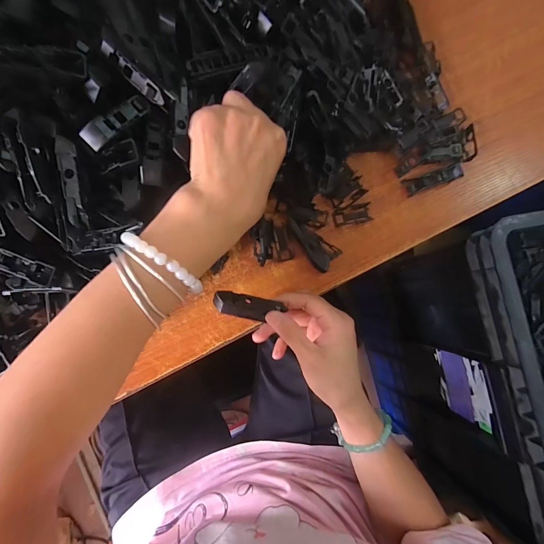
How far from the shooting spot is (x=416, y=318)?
0.521 metres

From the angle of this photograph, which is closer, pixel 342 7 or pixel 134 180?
pixel 134 180

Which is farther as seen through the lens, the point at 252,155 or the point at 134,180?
the point at 134,180

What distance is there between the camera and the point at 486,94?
35.5cm

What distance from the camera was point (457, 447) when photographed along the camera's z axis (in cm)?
46.4

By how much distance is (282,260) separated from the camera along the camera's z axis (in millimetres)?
323

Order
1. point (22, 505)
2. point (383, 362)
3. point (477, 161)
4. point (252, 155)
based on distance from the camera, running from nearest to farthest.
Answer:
point (22, 505) < point (252, 155) < point (477, 161) < point (383, 362)

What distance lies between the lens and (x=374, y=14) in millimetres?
358

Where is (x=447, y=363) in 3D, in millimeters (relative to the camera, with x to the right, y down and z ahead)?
(263, 138, 458)

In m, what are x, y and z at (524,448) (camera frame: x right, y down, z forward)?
(0.263, 0.183, 0.317)

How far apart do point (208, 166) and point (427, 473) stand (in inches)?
25.10

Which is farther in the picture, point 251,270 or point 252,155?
point 251,270

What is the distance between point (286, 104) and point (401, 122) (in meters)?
0.142

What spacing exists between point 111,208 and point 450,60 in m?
0.412

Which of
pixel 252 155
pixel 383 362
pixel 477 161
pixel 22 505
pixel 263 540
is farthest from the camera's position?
pixel 383 362

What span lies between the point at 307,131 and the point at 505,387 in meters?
0.337

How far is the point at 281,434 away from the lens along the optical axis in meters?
0.411

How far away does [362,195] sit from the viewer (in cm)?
33.1

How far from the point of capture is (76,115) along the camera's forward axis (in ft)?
0.751

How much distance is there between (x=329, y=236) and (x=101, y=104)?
233 millimetres

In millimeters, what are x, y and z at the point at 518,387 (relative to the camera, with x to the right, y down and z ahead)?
(257, 121, 317)

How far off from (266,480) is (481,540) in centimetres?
21.2

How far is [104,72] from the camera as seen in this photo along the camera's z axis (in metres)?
0.230
